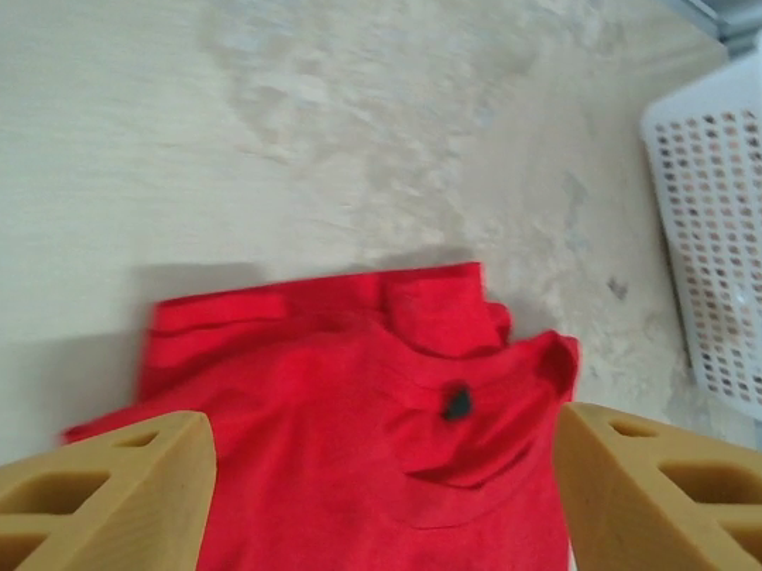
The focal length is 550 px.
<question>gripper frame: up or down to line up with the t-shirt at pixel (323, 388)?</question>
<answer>down</answer>
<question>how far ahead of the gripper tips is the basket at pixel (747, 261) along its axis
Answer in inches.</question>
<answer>11.8</answer>
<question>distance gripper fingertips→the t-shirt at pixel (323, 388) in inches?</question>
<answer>5.2</answer>
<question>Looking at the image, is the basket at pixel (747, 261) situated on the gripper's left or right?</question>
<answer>right</answer>
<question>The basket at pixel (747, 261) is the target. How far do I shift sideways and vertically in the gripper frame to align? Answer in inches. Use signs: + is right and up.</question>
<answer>[11.2, -5.3]</answer>
